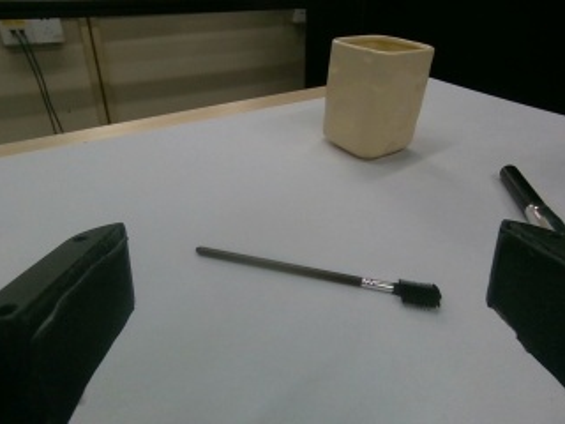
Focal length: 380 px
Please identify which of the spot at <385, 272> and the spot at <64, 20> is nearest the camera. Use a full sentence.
Weighing the spot at <385, 272> against the spot at <64, 20> for camera distance, the nearer is the spot at <385, 272>.
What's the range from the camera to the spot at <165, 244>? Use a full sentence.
In this image, the depth of the spot at <165, 244> is roughly 27.4 cm.
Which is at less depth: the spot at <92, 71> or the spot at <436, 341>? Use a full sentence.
Of the spot at <92, 71> and the spot at <436, 341>, the one in front from the camera's view is the spot at <436, 341>.
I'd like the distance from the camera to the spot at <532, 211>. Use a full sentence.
The distance between the lens and the spot at <532, 211> is 31.4 cm.
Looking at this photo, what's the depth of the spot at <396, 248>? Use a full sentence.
The range from the camera to the spot at <396, 248> is 28.5 cm.
